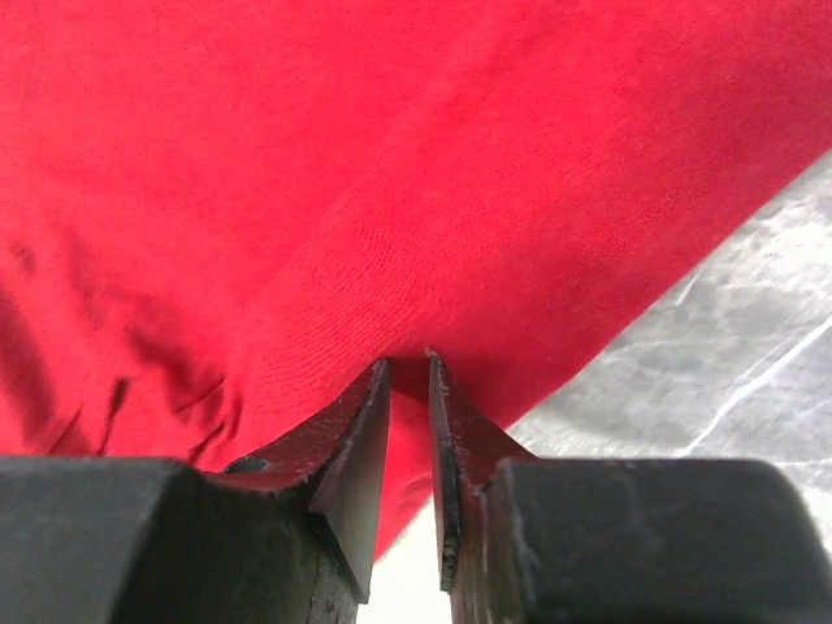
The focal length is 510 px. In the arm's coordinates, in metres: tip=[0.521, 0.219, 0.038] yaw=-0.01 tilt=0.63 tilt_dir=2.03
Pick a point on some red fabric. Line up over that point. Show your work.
Red fabric: pixel (261, 195)
Spot straight below the gripper: (415, 364)
Gap right in the picture ≈ -0.053 m
Gap up in the picture ≈ 0.048 m
Picture right, in the arm's axes = (cos(yaw), sin(yaw)) = (cos(-0.01), sin(-0.01)) = (1.000, -0.010)
Picture up, in the arm's axes = (-sin(yaw), cos(yaw)) = (0.010, 1.000)
Move = gap right × picture right + gap up × picture up = -0.053 × (1.000, -0.010) + 0.048 × (0.010, 1.000) = (-0.053, 0.049) m
Goal = tip + move = (0.521, 0.219) + (-0.053, 0.049) = (0.468, 0.268) m
Length of the move = √((-0.053)² + 0.049²) = 0.072 m
Lined up to begin with (within 0.02 m)? 0.072 ≥ 0.02, so no
